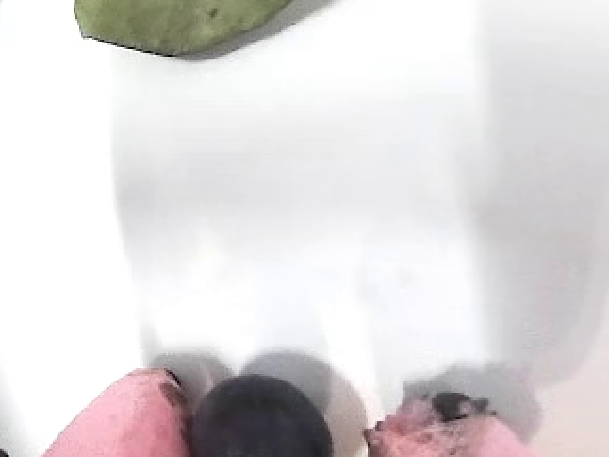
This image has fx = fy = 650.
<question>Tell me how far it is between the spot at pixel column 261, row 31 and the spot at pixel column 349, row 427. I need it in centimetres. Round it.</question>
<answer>It's about 8 centimetres.</answer>
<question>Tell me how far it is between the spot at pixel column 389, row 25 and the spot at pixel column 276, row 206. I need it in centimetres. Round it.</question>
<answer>It's about 4 centimetres.</answer>
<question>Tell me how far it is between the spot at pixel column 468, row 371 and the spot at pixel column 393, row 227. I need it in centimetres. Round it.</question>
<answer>It's about 3 centimetres.</answer>
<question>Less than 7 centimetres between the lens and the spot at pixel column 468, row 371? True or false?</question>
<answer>False.</answer>
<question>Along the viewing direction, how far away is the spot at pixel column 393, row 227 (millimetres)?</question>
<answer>That's 127 millimetres.</answer>
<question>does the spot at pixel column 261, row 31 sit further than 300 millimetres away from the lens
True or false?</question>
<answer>False.</answer>
